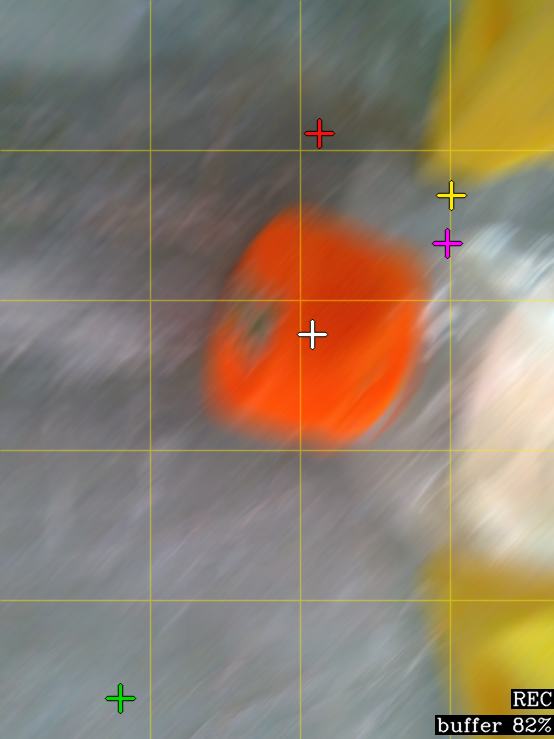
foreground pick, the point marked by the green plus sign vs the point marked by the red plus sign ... point marked by the red plus sign
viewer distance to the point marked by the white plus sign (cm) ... 6.3
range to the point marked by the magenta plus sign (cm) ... 9.1
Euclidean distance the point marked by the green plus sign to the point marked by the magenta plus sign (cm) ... 11.9
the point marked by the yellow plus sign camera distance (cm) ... 9.3
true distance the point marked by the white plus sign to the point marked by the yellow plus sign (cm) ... 5.3
